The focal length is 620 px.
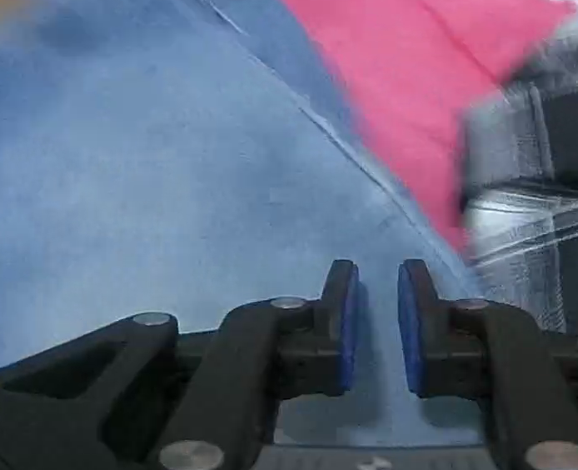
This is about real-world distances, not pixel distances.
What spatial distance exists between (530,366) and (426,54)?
0.732 feet

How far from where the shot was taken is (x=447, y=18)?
0.953 feet

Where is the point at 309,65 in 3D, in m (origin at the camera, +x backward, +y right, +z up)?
(-0.278, 0.009, 0.077)

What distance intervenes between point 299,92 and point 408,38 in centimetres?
6.6

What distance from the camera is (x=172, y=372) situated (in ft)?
0.31

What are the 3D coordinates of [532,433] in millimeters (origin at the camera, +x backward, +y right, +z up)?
(-64, 27, -23)

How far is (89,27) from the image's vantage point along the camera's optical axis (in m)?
0.31

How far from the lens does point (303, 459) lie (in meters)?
0.06

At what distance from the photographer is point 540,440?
0.06 m

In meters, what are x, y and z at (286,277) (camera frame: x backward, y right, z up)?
(-0.210, -0.001, -0.014)

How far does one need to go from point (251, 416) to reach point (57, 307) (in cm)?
17.0

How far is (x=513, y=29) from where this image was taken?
27.7 centimetres

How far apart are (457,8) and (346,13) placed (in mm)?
58

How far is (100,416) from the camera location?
0.07 m

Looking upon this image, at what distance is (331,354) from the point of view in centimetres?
9.5

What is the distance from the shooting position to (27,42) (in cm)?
30.5

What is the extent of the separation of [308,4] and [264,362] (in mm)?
267

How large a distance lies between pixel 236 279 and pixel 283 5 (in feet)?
0.53
